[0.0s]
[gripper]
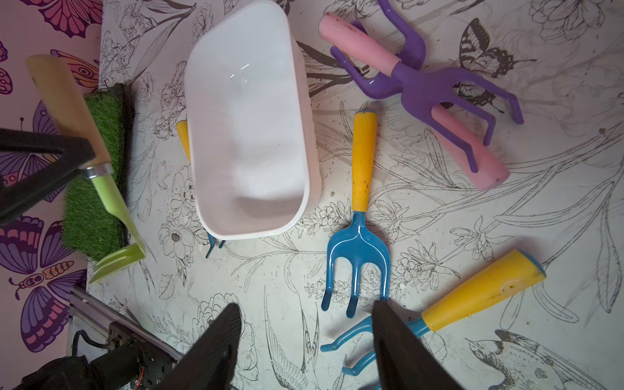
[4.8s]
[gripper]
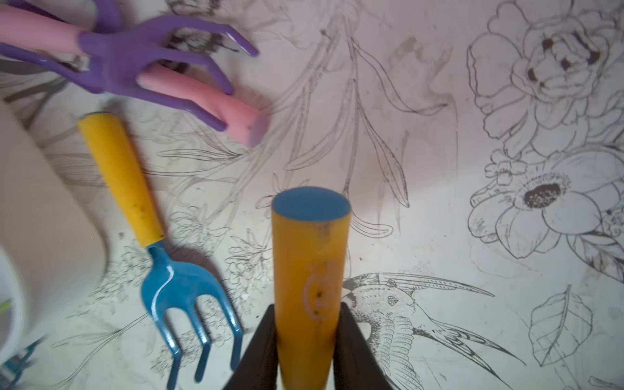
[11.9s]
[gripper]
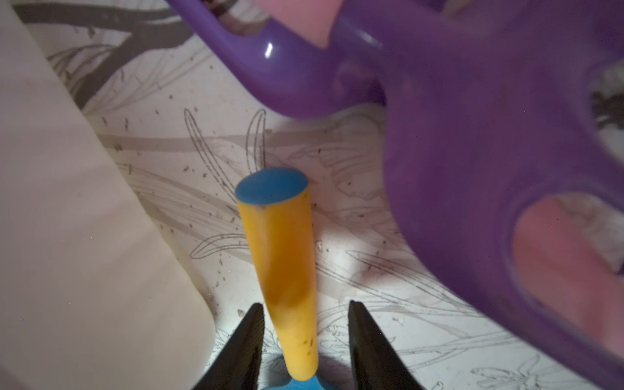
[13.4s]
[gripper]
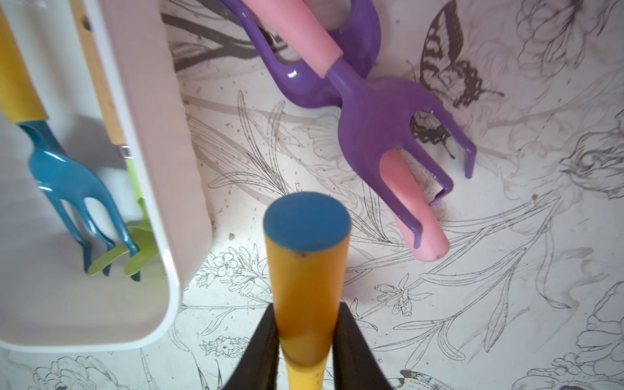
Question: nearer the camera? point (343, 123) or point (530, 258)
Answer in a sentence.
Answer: Point (343, 123) sits closer.

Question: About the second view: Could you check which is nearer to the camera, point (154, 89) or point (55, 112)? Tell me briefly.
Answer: Point (154, 89), it seems.

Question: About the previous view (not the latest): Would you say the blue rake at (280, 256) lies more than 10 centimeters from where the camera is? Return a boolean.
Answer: False

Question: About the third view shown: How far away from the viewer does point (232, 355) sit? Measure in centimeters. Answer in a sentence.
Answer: I'd say 6.6 centimeters.

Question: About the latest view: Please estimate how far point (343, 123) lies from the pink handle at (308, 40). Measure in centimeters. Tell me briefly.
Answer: approx 4.4 centimeters

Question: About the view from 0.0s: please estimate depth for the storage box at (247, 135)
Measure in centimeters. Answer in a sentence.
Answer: It's 32.6 centimeters away.

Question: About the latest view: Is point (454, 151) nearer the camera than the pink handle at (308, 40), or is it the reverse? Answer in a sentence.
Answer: The pink handle at (308, 40) sits closer.

